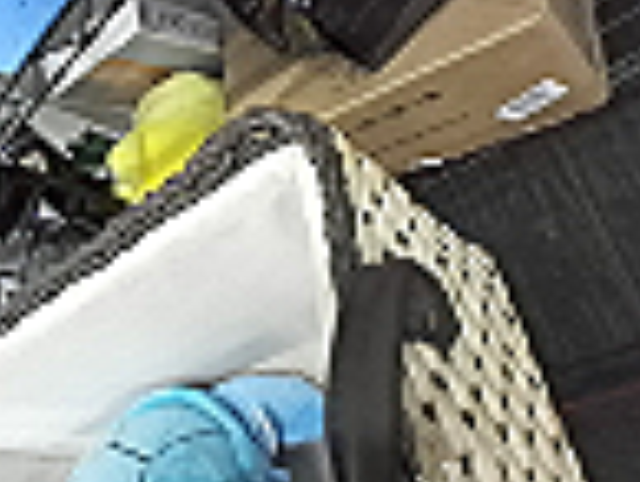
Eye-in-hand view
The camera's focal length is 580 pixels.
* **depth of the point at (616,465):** 0.619 meters
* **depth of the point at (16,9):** 0.359 meters
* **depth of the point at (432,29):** 0.487 meters
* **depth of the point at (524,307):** 0.724 meters
